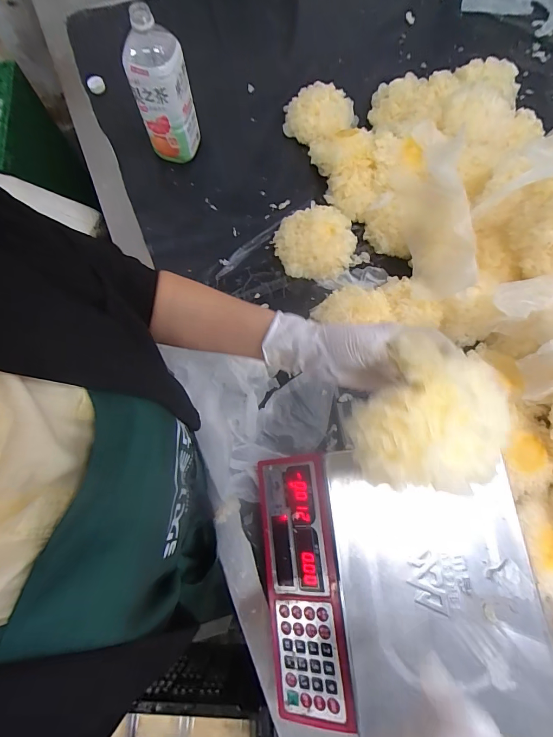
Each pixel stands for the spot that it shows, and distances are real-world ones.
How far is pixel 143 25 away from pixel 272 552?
0.780 metres

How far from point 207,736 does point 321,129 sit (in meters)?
1.040

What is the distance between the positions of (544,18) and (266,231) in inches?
30.94

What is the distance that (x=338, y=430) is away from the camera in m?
0.566

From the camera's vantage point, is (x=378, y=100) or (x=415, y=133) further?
(x=378, y=100)

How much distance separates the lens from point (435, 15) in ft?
2.642

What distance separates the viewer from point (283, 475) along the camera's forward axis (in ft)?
1.636

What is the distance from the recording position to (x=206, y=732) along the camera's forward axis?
57.6 centimetres

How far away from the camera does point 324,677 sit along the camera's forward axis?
0.422 m

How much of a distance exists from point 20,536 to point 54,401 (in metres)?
0.080

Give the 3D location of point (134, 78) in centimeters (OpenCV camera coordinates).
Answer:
(-22.4, -45.5, 57.9)

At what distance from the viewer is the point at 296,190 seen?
26.52 inches

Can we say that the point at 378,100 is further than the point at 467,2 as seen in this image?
No

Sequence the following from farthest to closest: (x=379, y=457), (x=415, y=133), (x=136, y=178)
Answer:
(x=136, y=178)
(x=415, y=133)
(x=379, y=457)

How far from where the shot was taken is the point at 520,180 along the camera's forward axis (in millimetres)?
517

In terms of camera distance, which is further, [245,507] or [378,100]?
[378,100]

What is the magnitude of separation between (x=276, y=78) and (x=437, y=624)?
3.589 feet

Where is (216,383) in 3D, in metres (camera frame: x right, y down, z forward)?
(-0.088, 0.022, 0.544)

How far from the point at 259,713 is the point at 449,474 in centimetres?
46.5

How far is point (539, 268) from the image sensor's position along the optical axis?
1.790ft

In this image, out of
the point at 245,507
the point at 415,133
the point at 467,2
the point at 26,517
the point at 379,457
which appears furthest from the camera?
the point at 467,2

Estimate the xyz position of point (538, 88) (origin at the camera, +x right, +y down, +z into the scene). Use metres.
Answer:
(0.535, -0.571, 0.751)

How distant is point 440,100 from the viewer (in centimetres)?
66.0
